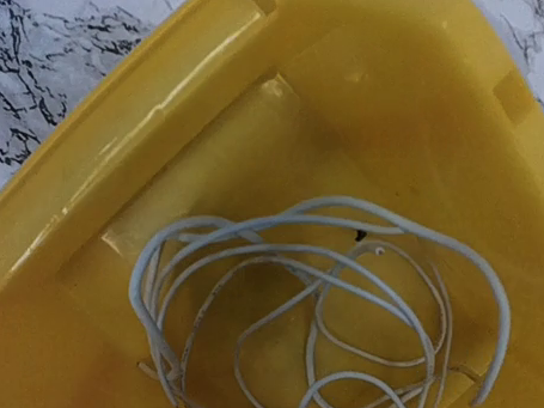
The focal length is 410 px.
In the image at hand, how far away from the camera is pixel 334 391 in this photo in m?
0.14

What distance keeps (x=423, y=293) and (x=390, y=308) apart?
0.01 metres

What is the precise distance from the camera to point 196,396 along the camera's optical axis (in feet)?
0.43

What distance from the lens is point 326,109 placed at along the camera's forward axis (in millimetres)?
114

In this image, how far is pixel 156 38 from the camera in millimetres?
85

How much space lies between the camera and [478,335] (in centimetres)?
13.7

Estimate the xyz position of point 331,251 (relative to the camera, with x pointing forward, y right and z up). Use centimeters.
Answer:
(13.1, 1.9, -1.5)

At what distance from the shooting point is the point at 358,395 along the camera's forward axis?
0.14m

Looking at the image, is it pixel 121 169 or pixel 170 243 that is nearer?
pixel 121 169

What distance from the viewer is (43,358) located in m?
0.09

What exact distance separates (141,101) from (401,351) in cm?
12.1

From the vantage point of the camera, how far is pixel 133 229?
0.12m

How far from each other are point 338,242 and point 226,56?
0.07m

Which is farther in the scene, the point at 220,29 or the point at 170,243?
the point at 170,243

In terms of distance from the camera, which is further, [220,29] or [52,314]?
[52,314]

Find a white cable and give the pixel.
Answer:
(322,287)

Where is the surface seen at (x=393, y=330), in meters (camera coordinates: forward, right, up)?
(0.138, 0.043, -0.045)

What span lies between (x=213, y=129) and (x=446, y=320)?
0.11m
